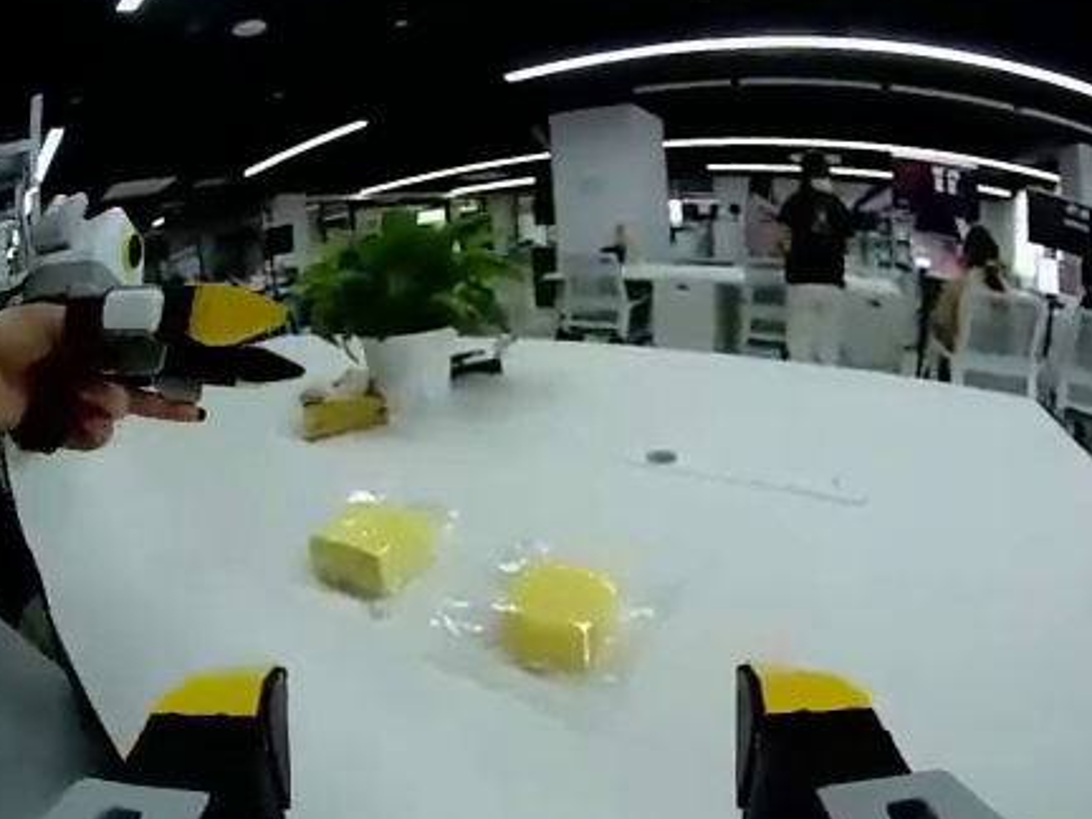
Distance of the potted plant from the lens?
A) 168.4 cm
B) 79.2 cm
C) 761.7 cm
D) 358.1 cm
B)
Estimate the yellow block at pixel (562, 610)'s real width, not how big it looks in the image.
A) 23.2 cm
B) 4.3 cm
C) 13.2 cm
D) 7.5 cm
D)
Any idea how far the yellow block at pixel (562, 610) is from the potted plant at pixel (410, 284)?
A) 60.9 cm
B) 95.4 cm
A)
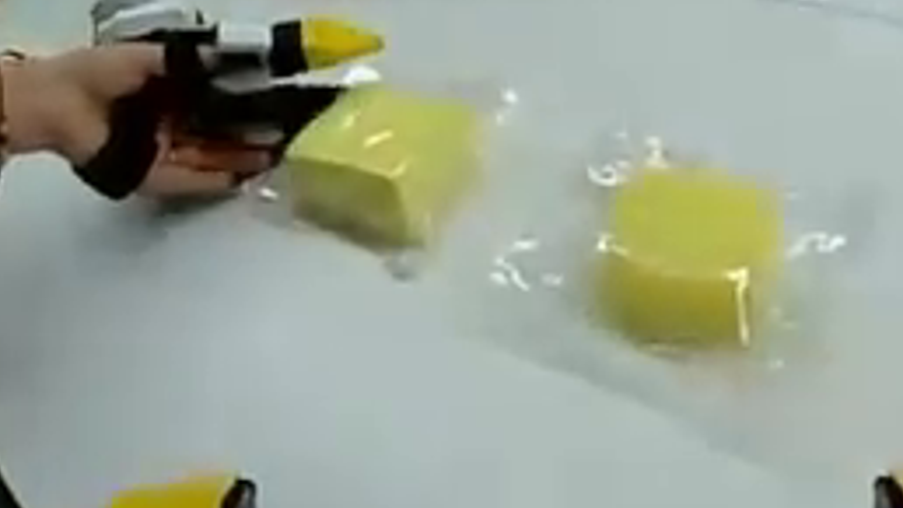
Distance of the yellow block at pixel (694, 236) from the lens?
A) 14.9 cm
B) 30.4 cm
B)
